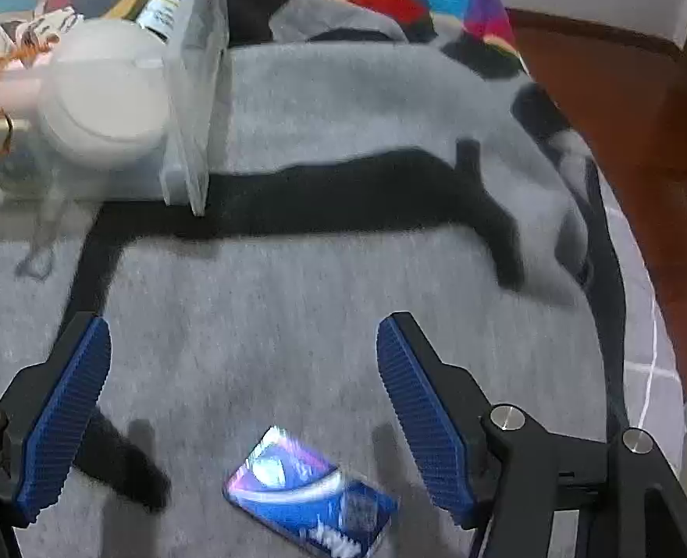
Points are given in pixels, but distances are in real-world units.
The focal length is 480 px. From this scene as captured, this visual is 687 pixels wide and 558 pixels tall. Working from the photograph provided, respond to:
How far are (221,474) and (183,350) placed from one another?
4.6cm

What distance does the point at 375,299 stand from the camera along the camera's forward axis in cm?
18.4

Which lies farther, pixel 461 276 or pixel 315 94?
pixel 315 94

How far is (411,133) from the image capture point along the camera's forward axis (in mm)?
238

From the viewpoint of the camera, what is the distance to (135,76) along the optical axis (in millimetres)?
138

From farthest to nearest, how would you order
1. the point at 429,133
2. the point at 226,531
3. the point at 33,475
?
the point at 429,133 > the point at 226,531 > the point at 33,475

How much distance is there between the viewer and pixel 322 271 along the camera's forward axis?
188 mm

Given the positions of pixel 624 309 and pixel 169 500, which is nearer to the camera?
pixel 169 500

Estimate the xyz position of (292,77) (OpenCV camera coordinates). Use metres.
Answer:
(-0.025, -0.108, 0.243)

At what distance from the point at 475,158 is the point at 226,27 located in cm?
17.2

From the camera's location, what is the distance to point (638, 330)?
0.359 meters

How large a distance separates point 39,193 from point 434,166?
18.1cm

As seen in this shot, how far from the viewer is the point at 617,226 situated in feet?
1.374

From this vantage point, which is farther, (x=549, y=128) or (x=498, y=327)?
(x=549, y=128)

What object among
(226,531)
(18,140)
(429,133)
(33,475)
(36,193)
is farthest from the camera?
(429,133)

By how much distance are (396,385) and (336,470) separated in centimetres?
4.9

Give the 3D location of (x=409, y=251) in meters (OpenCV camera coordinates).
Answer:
(0.027, -0.011, 0.197)

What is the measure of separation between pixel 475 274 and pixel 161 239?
0.128m

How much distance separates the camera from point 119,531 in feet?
0.401

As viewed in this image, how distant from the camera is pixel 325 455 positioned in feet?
0.488

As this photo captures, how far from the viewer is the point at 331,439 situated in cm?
15.2

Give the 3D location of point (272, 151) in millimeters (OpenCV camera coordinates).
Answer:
(-34, -61, 224)

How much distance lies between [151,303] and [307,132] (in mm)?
118
